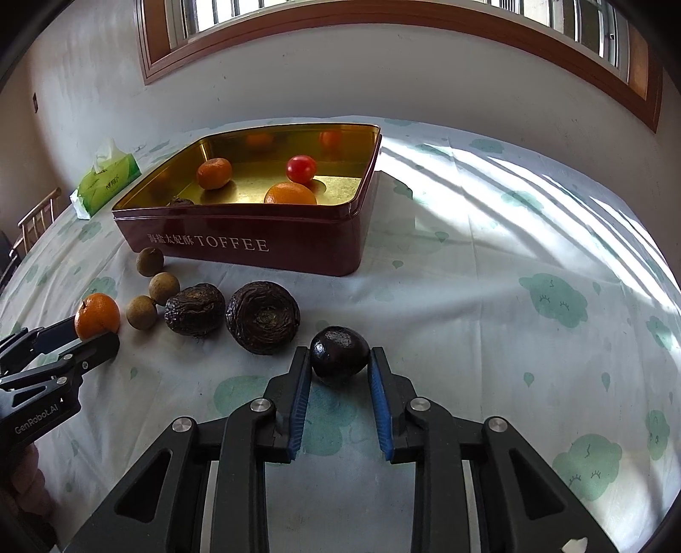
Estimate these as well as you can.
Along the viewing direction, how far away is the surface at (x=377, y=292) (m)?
0.158
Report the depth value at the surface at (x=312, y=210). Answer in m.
0.134
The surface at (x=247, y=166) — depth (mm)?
296
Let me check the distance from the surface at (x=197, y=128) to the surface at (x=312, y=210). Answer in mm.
828
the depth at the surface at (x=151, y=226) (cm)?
16.7
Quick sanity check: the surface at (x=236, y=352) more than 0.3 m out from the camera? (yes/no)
no
